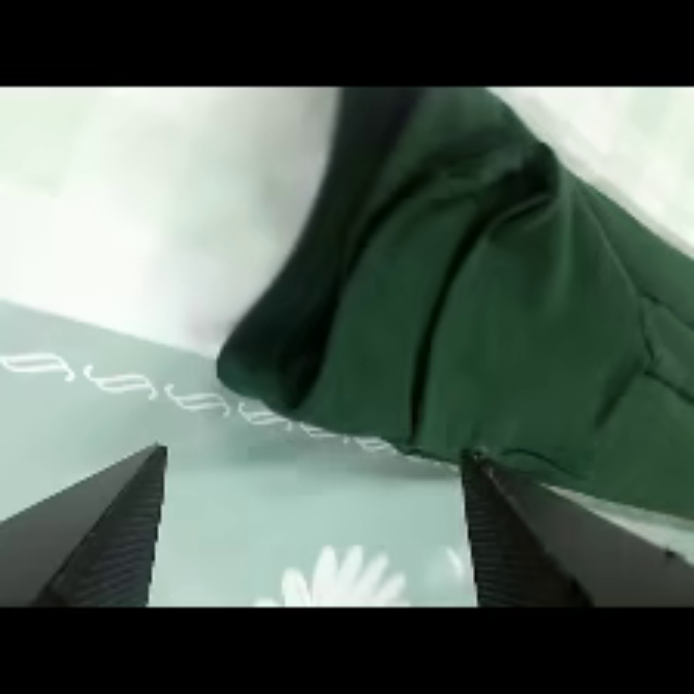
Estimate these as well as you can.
Compute the depth of the point at (515, 286) in camera coordinates.
A) 5.8 cm
B) 11.1 cm
C) 21.1 cm
D) 40.2 cm
D
the depth at the point at (57, 202)?
A) 25.8 cm
B) 12.8 cm
C) 18.2 cm
A
Depth reading at the point at (360, 159)?
A) 17.4 cm
B) 9.2 cm
C) 32.7 cm
C
Quick one: depth of the point at (466, 326)?
A) 23.3 cm
B) 39.4 cm
C) 13.7 cm
B
